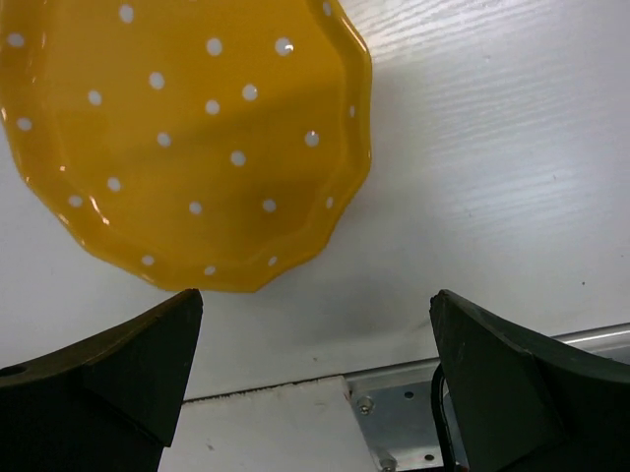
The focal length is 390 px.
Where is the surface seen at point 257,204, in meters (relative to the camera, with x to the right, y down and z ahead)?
(-0.036, -0.020, 0.215)

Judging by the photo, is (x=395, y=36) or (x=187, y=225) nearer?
(x=395, y=36)

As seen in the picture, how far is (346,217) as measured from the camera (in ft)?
0.721

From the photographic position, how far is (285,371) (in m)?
0.271

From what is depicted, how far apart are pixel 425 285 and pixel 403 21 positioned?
141 millimetres

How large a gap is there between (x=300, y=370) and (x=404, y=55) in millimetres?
205

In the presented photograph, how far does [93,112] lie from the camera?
0.205m

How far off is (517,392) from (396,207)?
139mm

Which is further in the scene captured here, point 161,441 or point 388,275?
point 388,275

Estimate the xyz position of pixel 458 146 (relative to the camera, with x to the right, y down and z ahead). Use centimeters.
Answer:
(7.0, -4.9, 19.7)

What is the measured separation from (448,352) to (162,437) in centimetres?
9.3

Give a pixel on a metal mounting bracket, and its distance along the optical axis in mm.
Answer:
(423,403), 251 mm

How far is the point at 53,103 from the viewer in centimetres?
20.5

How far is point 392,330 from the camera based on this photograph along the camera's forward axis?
0.809 ft

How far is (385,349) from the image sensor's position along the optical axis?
253 millimetres

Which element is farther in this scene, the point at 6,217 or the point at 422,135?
the point at 6,217

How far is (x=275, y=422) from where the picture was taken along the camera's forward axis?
11.15 inches

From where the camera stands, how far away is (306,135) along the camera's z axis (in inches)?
7.72
